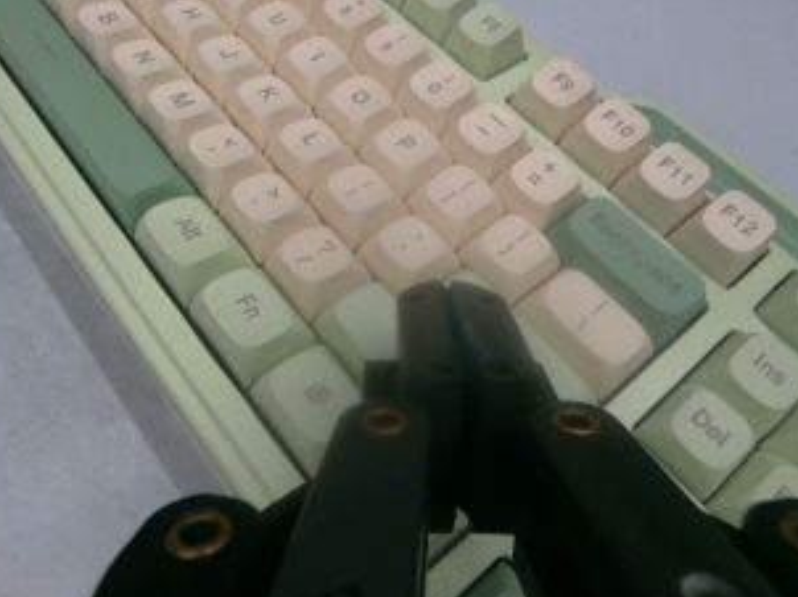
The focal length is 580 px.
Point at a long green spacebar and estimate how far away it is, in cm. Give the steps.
Location: (133, 175)
Opposite edges: (45, 119), (102, 77)
Apparent span = √((102 - 45)² + (119 - 77)²) = 71 px
True span ≈ 1.7 cm
Depth = focal length · true span / apparent span = 580 · 1.7 / 71 = 13.9 cm
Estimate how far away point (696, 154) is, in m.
0.155
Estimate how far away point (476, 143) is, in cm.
14.2
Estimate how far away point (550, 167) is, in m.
0.139
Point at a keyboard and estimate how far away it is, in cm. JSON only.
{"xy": [294, 154], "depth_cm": 13.7}
